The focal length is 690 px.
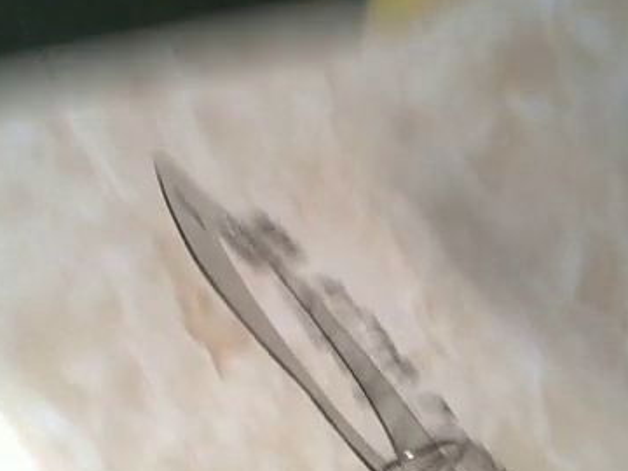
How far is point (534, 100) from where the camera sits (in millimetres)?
376

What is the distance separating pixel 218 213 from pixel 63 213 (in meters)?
0.09

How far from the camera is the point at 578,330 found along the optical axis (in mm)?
342

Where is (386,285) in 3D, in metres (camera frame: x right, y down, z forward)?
(0.037, 0.026, 0.354)

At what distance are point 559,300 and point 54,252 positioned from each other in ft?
0.87

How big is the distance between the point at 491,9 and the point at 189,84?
0.17m

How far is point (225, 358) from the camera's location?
348 mm

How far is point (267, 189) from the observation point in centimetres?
37.1

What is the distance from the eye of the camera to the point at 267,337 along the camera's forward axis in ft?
1.15

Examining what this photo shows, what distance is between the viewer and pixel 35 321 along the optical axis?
0.36m

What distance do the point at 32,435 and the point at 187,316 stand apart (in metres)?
0.10

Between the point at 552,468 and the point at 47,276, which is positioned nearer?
the point at 552,468

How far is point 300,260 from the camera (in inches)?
14.16

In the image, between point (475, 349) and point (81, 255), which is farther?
point (81, 255)

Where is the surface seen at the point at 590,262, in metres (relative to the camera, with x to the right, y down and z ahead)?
(0.143, 0.014, 0.351)

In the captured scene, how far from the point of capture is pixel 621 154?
1.199 feet

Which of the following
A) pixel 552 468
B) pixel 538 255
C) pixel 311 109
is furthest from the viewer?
pixel 311 109

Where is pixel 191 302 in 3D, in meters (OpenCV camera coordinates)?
(-0.064, 0.035, 0.357)

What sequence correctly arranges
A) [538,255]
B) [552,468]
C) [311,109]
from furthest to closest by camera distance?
[311,109] > [538,255] > [552,468]

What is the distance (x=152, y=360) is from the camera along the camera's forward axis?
1.148ft

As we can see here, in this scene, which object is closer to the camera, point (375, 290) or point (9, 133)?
point (375, 290)

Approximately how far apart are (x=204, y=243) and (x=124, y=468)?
122 mm

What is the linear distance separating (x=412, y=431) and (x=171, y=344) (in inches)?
5.12
